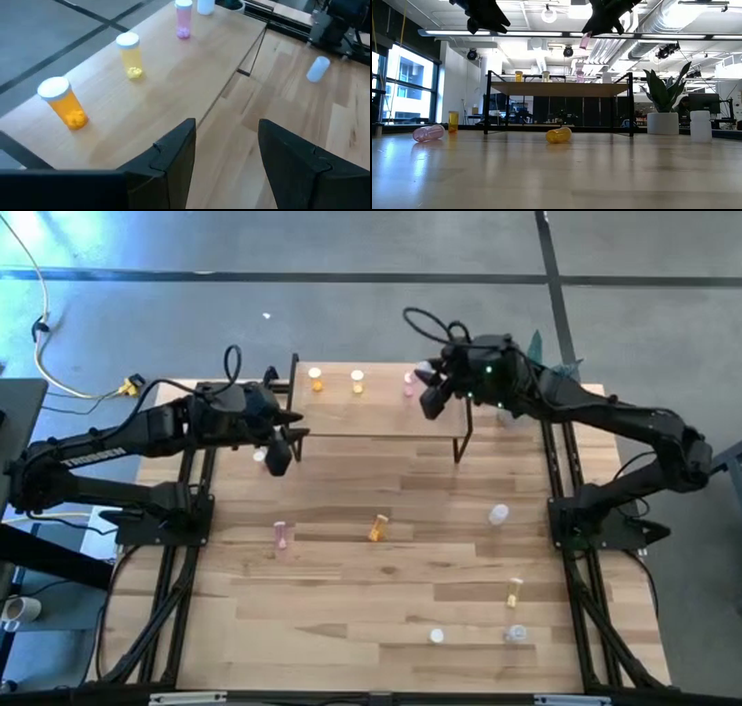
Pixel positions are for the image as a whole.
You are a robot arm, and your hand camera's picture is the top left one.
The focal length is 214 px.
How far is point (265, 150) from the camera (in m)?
0.10
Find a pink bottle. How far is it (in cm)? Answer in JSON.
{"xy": [182, 17], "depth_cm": 33.9}
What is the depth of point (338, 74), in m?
0.57
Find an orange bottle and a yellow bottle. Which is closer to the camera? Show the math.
Orange bottle: at (62, 104), depth ≈ 20.5 cm
Yellow bottle: at (129, 53), depth ≈ 26.1 cm
Comparison: 20.5 < 26.1
Answer: orange bottle
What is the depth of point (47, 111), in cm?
25.0
